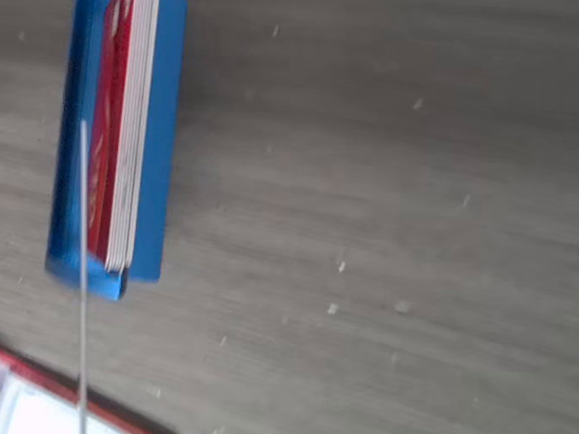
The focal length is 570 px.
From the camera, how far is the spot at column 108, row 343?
About 8.7 inches from the camera.
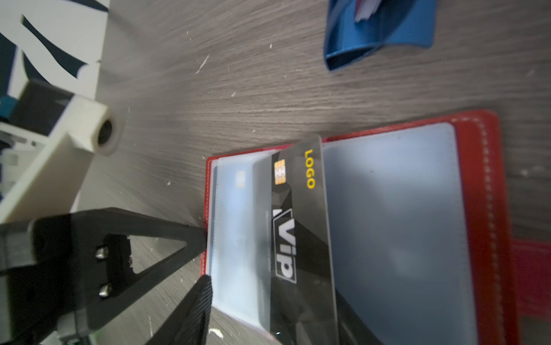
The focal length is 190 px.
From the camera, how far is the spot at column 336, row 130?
About 4.0 inches from the camera.
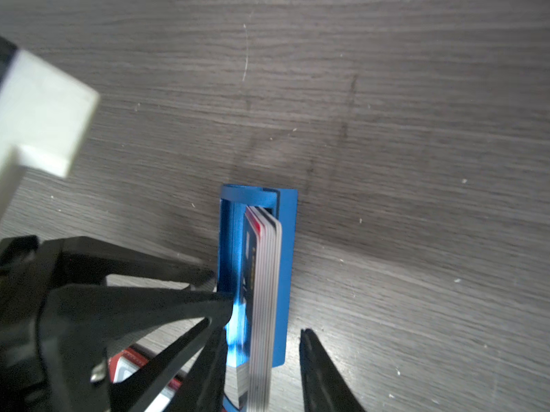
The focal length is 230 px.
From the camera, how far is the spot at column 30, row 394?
About 2.7 inches from the camera.
